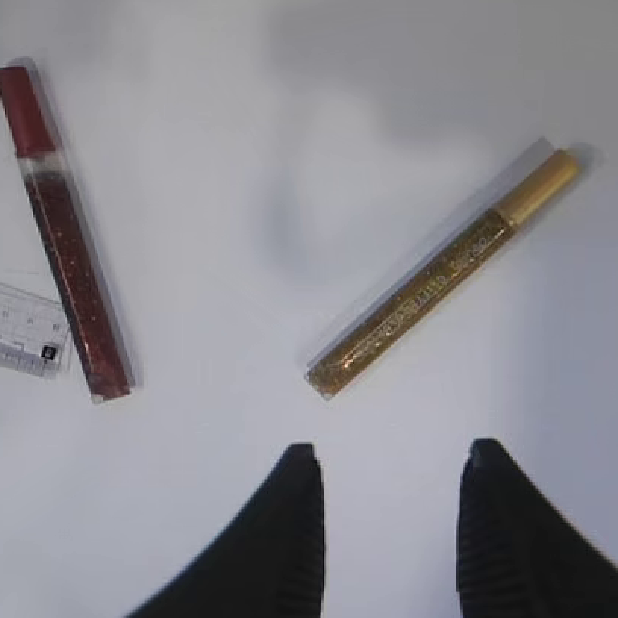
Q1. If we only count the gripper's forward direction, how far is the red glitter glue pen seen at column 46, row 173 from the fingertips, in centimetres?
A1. It's 18.6 cm.

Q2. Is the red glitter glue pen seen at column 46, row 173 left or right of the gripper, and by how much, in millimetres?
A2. That's 127 mm to the left.

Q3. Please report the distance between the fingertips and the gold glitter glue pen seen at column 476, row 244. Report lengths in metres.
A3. About 0.167 m from the gold glitter glue pen seen at column 476, row 244.

